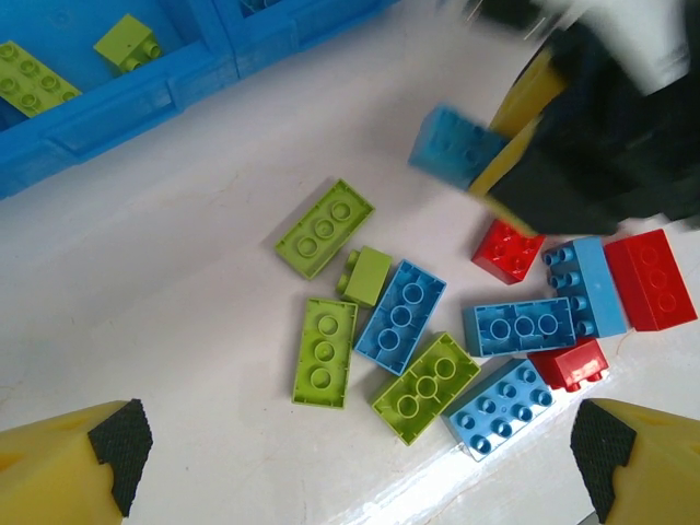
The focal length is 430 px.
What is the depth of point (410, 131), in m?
0.31
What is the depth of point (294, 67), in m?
0.31
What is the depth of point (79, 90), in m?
0.28
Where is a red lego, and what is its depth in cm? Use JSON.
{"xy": [657, 303], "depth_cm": 28.1}
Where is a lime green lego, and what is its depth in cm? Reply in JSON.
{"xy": [310, 245], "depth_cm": 27.6}
